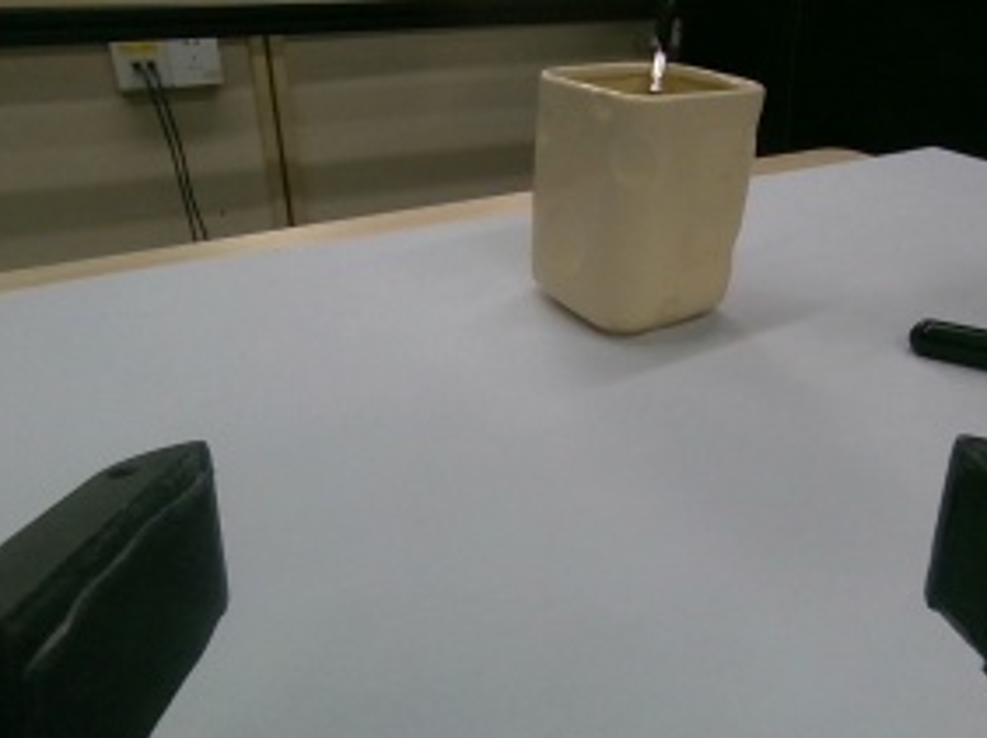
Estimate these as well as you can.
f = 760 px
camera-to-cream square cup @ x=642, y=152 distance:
30.9 cm
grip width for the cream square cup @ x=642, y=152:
9.7 cm
